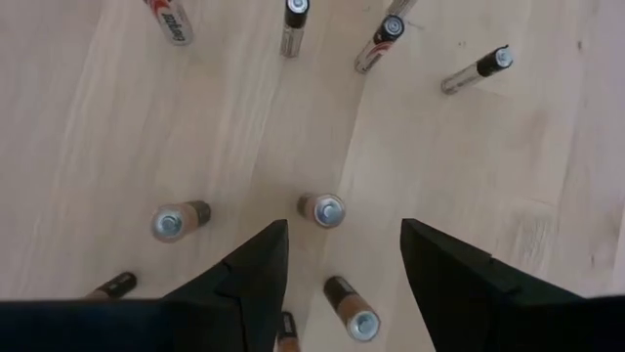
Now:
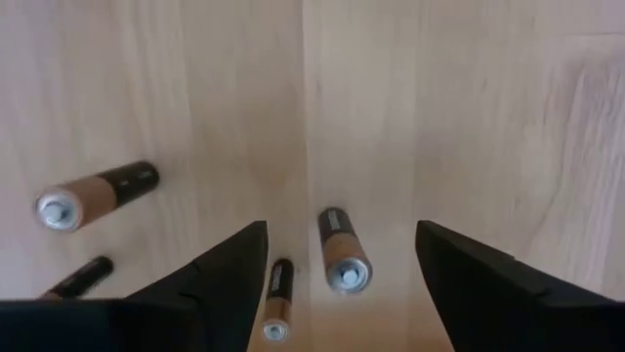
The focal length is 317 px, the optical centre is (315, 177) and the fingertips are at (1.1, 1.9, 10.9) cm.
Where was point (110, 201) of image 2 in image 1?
[196, 223]
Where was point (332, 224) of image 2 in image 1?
[345, 287]
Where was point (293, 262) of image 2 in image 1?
[294, 317]
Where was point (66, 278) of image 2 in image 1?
[107, 283]
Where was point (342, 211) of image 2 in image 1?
[346, 281]
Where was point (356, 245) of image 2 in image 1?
[371, 305]
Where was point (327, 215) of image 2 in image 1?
[337, 281]
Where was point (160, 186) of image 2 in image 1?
[208, 224]
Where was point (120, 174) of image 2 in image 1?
[199, 206]
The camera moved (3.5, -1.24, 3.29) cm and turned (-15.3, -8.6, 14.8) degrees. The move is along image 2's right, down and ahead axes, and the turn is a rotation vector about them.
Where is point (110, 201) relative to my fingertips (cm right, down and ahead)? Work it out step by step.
Same point in image 1: (196, 223)
Lens distortion: small
Without the rotation = (196, 223) rotated by (15.3, 8.6, -14.8) degrees = (253, 160)
Shift in x = 253 - 110 = 143 px
Pixels from centre = 253 - 315 = -62 px
Depth = (focal length * move right - pixels from centre * move ahead) / shift = (317 * 3.5 - (-62) * 3.29) / 143 = (1109.5 - (-203.98)) / 143 = 1313.48 / 143 = 9.2 cm
Right of the camera = (x - centre x) * depth / focal length = (110 - 315) * 9.2 / 317 = -5.9 cm
Down from the camera = (y - centre y) * depth / focal length = (201 - 177) * 9.2 / 317 = 0.7 cm
Offset = (right, down, depth) - fingertips = (-5.9, 0.7, 9.2) - (1.1, 1.9, 10.9) = (-7.0, -1.2, -1.7) cm
Between the fingers? no
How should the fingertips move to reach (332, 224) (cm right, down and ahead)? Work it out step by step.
Same point in image 1: (345, 287)
Lens distortion: small
Without the rotation = (345, 287) rotated by (15.3, 8.6, -14.8) degrees = (407, 184)
Shift in x = 407 - 332 = 75 px
Pixels from centre = 407 - 315 = 92 px
Depth = (focal length * move right - pixels from centre * move ahead) / shift = (317 * 3.5 - 92 * 3.29) / 75 = (1109.5 - 302.68) / 75 = 806.82 / 75 = 10.8 cm
Right of the camera = (x - centre x) * depth / focal length = (332 - 315) * 10.8 / 317 = 0.6 cm
Down from the camera = (y - centre y) * depth / focal length = (224 - 177) * 10.8 / 317 = 1.6 cm
Offset = (right, down, depth) - fingertips = (0.6, 1.6, 10.8) - (1.1, 1.9, 10.9) = (-0.5, -0.3, -0.1) cm
Between the fingers? yes
